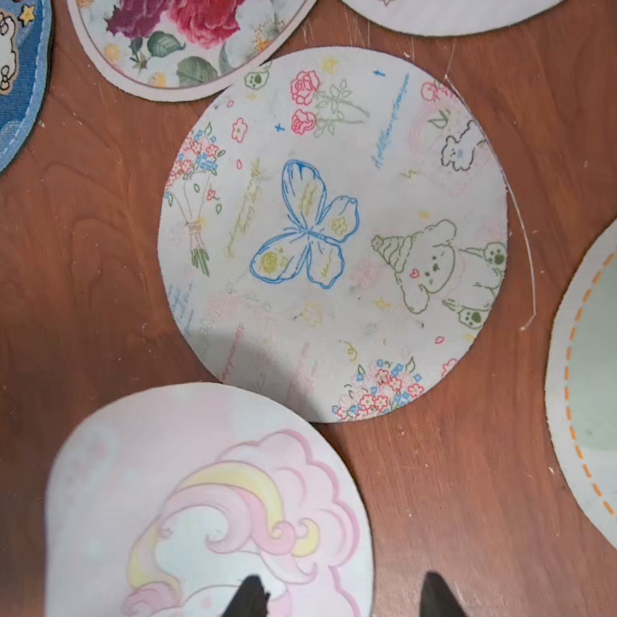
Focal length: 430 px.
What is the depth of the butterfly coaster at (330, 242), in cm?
22.1
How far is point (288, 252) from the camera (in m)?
0.21
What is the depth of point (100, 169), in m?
0.25
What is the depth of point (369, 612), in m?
0.21
